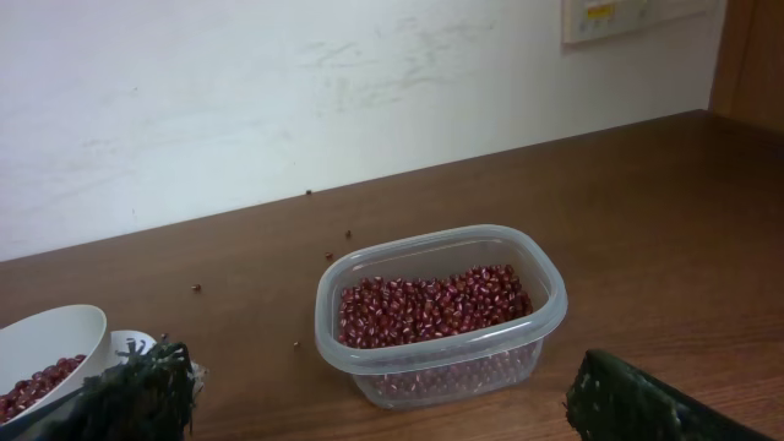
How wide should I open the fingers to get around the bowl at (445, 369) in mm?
153 millimetres.

